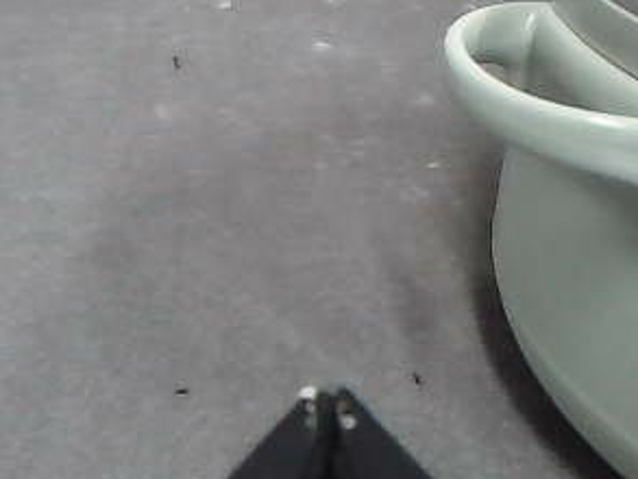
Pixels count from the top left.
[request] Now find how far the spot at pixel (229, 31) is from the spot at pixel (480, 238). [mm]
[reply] 225
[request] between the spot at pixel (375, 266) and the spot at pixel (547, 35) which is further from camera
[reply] spot at pixel (375, 266)
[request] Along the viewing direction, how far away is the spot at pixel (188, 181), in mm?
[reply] 407
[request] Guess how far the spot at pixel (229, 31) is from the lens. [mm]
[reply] 533
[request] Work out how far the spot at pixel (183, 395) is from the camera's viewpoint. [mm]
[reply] 304
